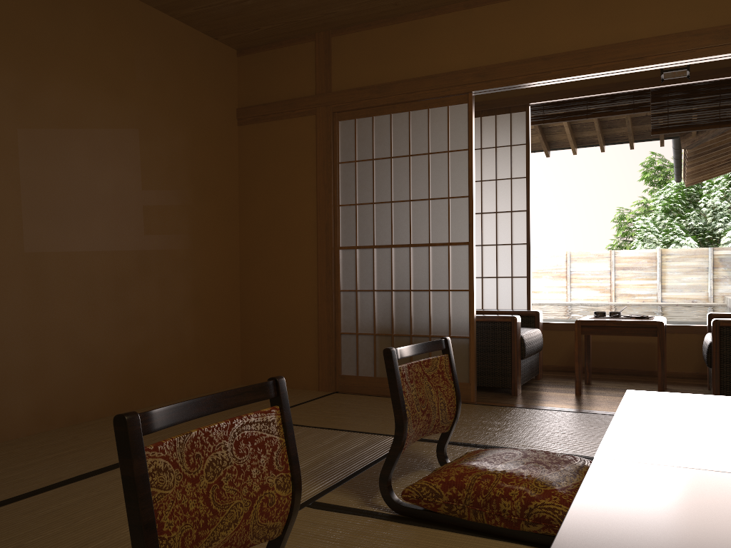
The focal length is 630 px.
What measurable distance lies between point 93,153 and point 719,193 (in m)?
13.7

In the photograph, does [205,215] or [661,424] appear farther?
[205,215]

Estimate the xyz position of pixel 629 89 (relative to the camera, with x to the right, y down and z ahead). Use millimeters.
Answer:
(2113, -1576, 5057)

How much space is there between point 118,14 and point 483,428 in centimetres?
315

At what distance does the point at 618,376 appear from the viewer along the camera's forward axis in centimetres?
498

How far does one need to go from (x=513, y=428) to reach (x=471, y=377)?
729 mm

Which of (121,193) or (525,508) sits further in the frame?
(121,193)

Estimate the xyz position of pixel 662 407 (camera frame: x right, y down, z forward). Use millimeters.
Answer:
(948, 384, 2018)

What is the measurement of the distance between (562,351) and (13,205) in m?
4.15

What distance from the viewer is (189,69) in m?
4.27

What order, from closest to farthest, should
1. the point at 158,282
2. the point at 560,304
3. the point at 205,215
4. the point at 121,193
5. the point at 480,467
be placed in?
the point at 480,467
the point at 121,193
the point at 158,282
the point at 205,215
the point at 560,304

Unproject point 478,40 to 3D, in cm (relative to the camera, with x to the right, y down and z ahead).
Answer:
(70, -152, 390)

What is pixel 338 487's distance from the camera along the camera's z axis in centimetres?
235

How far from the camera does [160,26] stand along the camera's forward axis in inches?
159

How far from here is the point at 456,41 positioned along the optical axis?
3968mm

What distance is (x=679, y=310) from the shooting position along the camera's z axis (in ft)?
27.4

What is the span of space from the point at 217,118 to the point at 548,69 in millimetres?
2284

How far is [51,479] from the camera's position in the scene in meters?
2.49

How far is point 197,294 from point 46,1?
1922mm

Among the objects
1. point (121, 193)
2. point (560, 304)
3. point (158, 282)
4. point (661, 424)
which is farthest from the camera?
point (560, 304)

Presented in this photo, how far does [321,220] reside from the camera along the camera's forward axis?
4407 mm

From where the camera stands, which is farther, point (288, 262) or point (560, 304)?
point (560, 304)

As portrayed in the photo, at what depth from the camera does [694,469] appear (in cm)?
135
